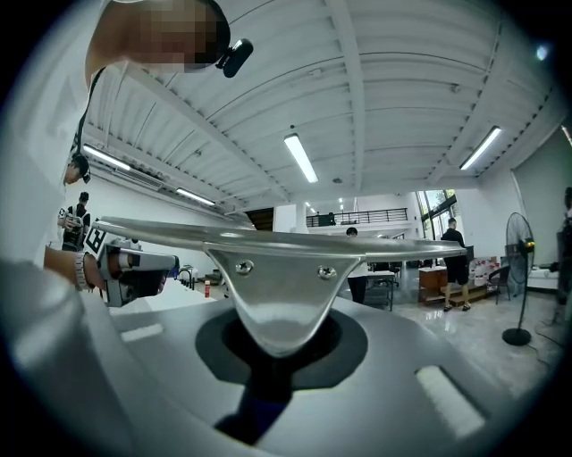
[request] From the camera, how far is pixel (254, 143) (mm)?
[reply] 2023 millimetres
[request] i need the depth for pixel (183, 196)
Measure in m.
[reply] 4.040 metres
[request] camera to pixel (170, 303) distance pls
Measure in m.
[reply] 1.141 metres
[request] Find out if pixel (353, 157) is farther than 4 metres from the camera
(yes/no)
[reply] no
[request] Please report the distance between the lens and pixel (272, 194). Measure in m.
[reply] 4.066 metres
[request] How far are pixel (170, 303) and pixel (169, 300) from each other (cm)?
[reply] 10.8 centimetres
